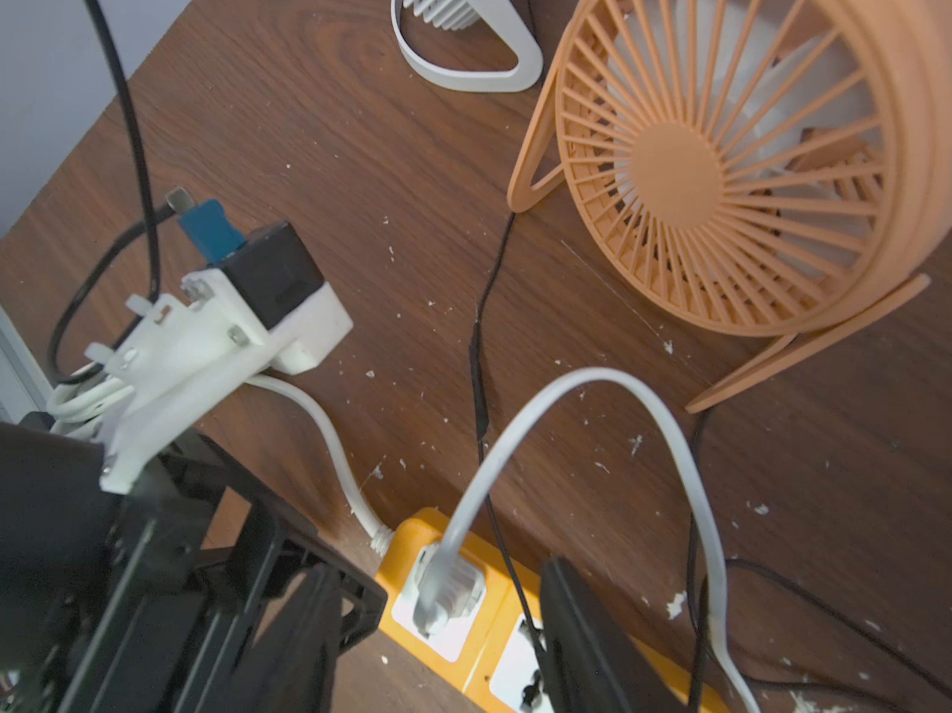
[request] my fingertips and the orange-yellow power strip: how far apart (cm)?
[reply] 10
